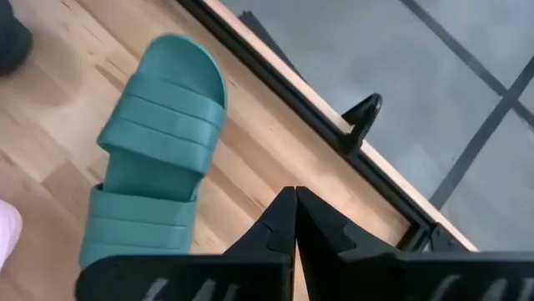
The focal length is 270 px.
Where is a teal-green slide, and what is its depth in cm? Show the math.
Location: (160, 134)
Edges: (99, 142), (206, 172)
Span in pixels = √((206 - 99)² + (172 - 142)²) = 111 px
Physical span ≈ 9.9 cm
Distance = focal length × physical span / span in pixels = 270 × 9.9 / 111 = 24.1 cm
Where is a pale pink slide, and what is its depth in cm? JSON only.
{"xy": [10, 216], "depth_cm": 26.9}
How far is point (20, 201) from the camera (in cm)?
30.2
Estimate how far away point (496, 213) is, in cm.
124.9
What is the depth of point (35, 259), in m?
0.294
